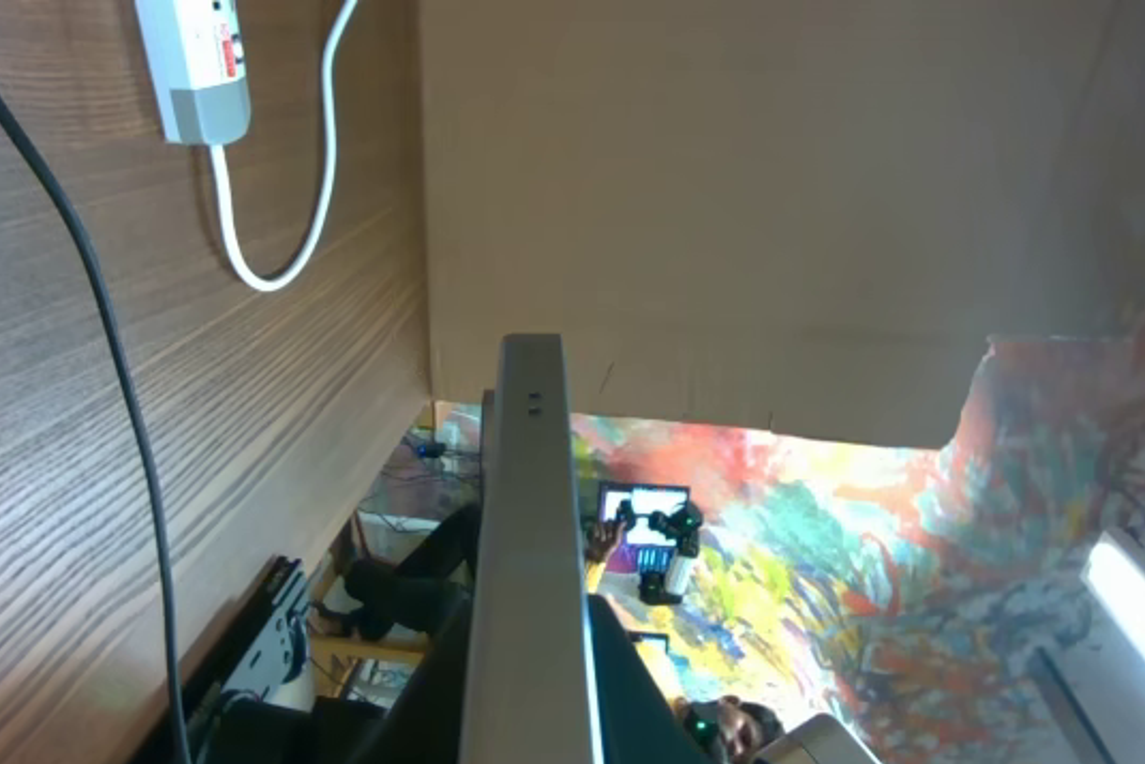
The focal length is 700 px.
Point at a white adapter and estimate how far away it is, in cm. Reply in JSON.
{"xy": [193, 41], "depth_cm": 36.3}
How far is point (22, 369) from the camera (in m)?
0.312
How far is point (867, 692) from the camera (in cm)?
299.1
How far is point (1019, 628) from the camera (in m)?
2.670
